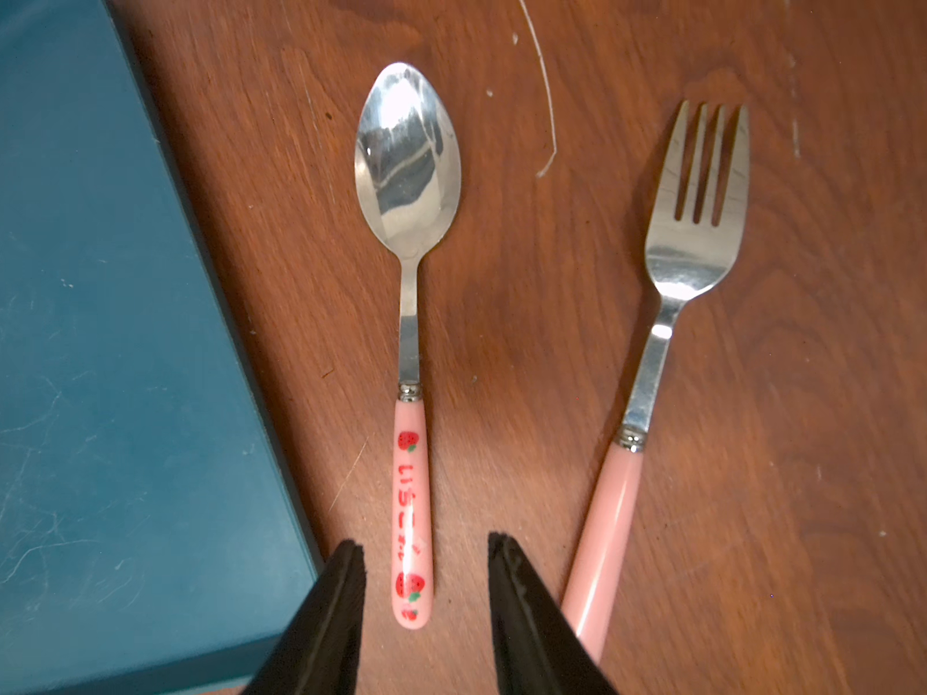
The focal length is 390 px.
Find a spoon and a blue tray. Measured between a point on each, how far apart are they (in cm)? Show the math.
Spoon: at (408, 155), depth: about 11.9 cm
Blue tray: at (107, 558), depth: about 17.0 cm
Offset in the image plane: about 19.5 cm
Depth offset = 17.0 - 11.9 = 5.1 cm
Distance = sqrt(offset in the image plane^2 + depth offset^2) = sqrt(19.5^2 + 5.1^2) = 20.2 cm
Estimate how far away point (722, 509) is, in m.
0.13
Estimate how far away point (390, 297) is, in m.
0.14
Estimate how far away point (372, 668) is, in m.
0.16
